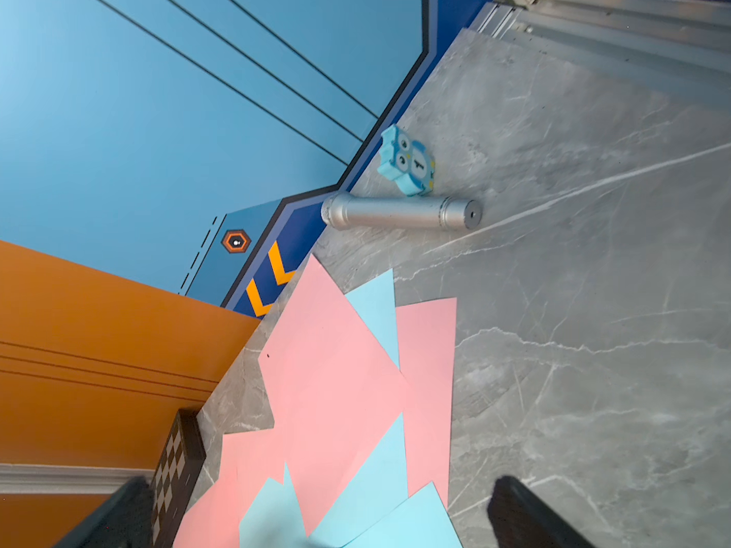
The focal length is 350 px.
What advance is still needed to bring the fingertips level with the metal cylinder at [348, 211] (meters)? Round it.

Still 0.39 meters.

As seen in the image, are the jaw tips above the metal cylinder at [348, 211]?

No.

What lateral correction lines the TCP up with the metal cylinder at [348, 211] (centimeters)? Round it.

For the metal cylinder at [348, 211]: 3 centimeters to the right.

